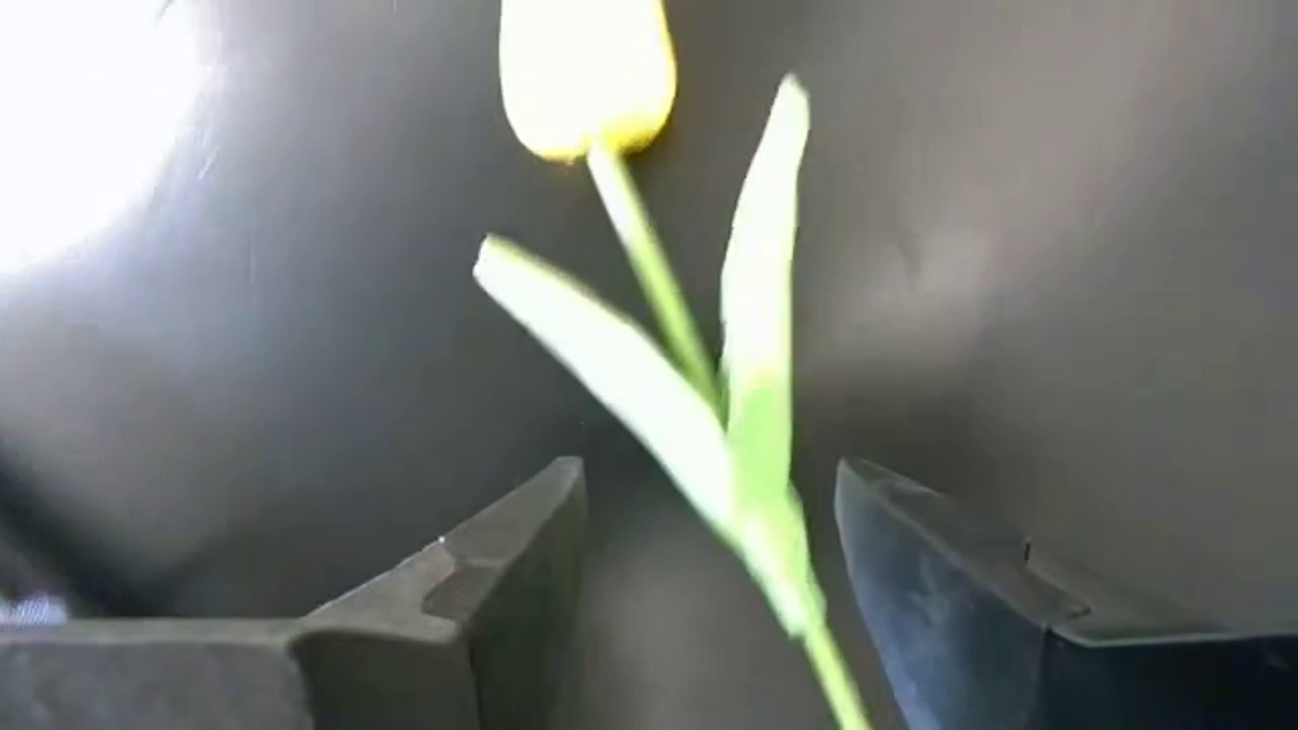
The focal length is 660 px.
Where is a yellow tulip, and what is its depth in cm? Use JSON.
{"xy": [589, 59], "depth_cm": 12.4}
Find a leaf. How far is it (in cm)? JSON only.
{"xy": [583, 331], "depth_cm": 13.5}
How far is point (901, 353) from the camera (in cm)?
14.5
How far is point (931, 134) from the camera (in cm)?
14.3
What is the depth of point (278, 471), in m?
0.16
